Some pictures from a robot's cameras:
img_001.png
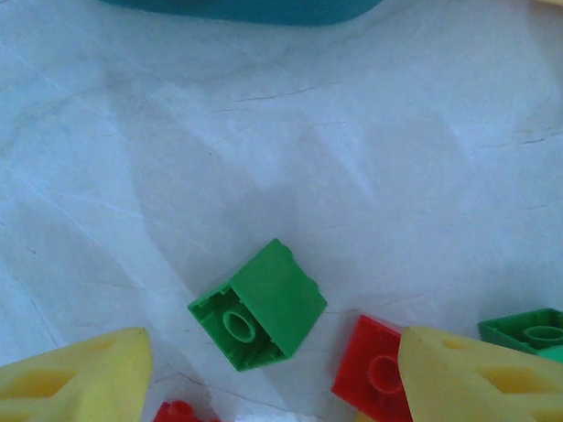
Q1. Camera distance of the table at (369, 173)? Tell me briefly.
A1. Depth: 14.6 centimeters.

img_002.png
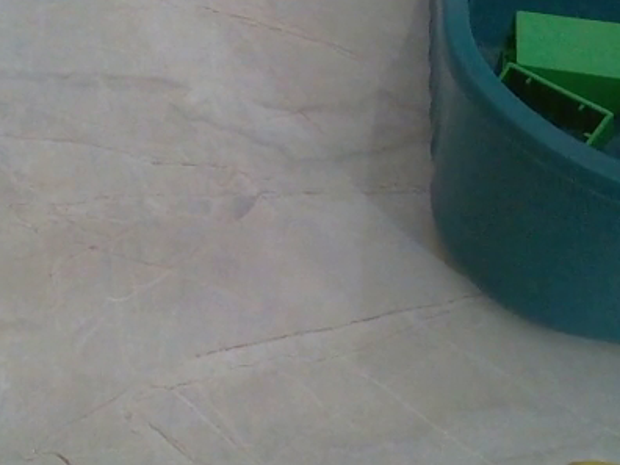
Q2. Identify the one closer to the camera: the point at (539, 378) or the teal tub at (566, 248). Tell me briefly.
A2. The teal tub at (566, 248) is nearer.

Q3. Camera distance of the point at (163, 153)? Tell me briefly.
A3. 20.0 centimeters, roughly.

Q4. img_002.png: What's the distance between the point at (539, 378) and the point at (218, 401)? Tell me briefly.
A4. I get 8.1 centimeters.

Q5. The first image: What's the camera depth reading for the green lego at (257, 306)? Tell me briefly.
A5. The depth is 11.3 centimeters.

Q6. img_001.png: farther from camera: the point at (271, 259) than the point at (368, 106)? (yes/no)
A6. no

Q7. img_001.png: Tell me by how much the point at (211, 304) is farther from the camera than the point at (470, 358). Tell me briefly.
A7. It's 5.9 centimeters deeper.

